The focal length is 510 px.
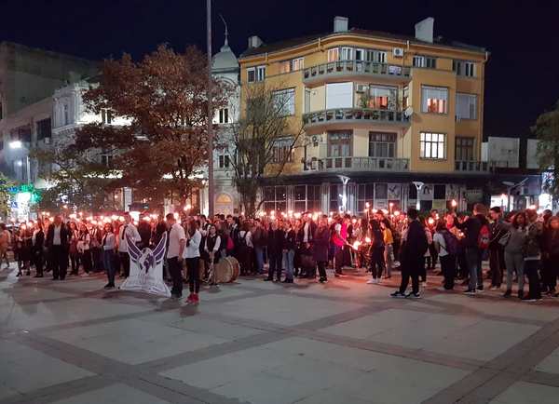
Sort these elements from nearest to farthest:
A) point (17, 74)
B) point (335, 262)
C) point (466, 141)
1. point (335, 262)
2. point (466, 141)
3. point (17, 74)

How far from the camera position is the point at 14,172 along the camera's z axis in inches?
2297

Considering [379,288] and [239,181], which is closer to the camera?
[379,288]

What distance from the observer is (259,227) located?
1622 cm

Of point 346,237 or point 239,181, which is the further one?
point 239,181

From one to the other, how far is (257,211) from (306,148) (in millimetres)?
6037

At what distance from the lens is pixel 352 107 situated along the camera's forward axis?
118ft

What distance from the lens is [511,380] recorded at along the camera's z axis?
6023 millimetres

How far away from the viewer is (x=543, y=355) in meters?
7.03

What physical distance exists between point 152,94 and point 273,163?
1652 centimetres

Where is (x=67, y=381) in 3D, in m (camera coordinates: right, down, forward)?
(-2.53, 2.14, 6.12)

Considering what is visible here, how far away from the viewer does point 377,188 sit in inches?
1430

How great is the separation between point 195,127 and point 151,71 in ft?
10.1

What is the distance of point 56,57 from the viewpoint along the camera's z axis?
196 feet

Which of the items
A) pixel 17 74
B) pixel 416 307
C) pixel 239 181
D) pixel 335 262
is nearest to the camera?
pixel 416 307

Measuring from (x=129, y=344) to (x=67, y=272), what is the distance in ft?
36.6

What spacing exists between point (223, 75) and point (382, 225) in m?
32.5

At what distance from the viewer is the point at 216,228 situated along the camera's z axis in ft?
47.6

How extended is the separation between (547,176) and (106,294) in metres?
28.3

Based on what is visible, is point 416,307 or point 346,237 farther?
point 346,237

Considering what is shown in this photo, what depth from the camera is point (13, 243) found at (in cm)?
1933

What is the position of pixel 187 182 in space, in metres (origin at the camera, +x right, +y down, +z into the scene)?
(-4.26, -0.89, 23.80)

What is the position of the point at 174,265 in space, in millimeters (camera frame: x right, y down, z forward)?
(-2368, 1442, 11570)
